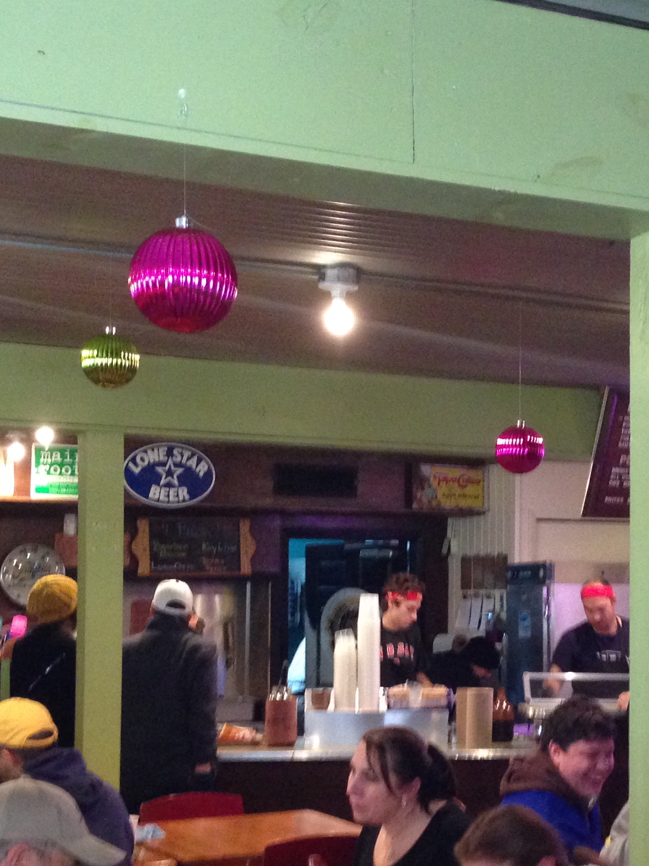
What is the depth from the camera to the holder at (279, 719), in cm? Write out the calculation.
Edges: (281, 685), (281, 746)
Actual span parallel to the image plane ≈ 24.2 cm
Apparent span = 746 − 685 = 61 px
Focal length ≈ 1690 px
Distance = focal length × actual span ÷ apparent span = 1690 × 24.2 ÷ 61 = 670.5 cm
